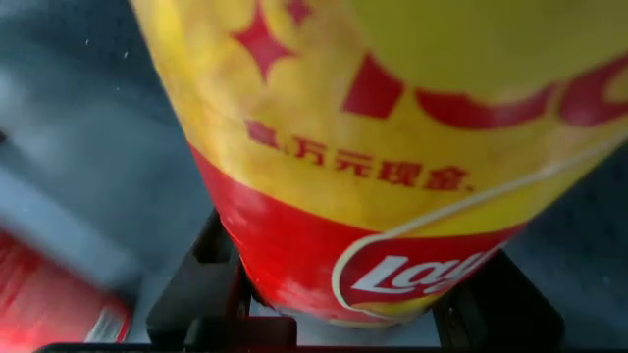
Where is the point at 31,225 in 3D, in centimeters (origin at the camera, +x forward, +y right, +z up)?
(37.4, -33.0, -5.7)

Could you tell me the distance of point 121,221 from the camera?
0.369 metres

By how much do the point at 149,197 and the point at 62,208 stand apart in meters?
0.108

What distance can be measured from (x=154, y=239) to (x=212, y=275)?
0.308 meters

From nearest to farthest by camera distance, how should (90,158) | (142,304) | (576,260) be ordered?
(576,260), (142,304), (90,158)

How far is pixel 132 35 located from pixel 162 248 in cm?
20.8

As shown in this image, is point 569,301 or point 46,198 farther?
point 46,198

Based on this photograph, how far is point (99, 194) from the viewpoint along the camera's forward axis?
39.5 centimetres

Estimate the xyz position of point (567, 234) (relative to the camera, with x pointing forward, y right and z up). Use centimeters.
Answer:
(14.7, 11.7, -2.7)

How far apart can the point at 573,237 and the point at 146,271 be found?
0.345 m

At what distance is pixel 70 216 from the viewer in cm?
37.9

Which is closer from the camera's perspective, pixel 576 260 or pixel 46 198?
pixel 576 260

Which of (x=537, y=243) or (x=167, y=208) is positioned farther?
(x=167, y=208)

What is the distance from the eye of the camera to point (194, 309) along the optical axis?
0.073m

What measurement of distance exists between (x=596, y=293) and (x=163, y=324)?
0.202 m

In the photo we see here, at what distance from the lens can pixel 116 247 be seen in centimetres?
34.5

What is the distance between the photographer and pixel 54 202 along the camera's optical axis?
394 mm

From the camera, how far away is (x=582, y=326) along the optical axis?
0.183 meters

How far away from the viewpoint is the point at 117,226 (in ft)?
1.193

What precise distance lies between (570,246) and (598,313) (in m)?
0.055

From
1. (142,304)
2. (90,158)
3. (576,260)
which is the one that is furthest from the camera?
(90,158)

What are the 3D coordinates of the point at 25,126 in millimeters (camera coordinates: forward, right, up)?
(486, -439, 77)

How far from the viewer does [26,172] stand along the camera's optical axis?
0.435m
